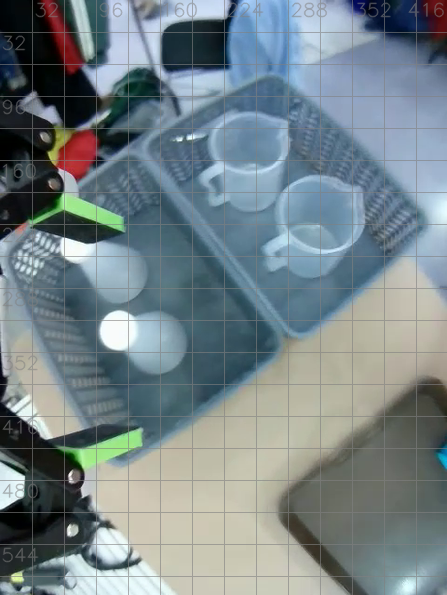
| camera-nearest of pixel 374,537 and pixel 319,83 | pixel 374,537 |
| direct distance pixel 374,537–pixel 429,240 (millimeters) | 1420 |
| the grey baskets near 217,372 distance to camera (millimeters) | 436 |
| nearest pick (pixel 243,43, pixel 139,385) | pixel 139,385 |
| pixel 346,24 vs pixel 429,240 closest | pixel 429,240 |
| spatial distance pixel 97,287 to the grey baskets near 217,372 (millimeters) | 193 |
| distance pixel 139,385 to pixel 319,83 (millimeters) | 1949 |
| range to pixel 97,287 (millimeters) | 423 |
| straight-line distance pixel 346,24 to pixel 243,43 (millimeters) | 1516 |
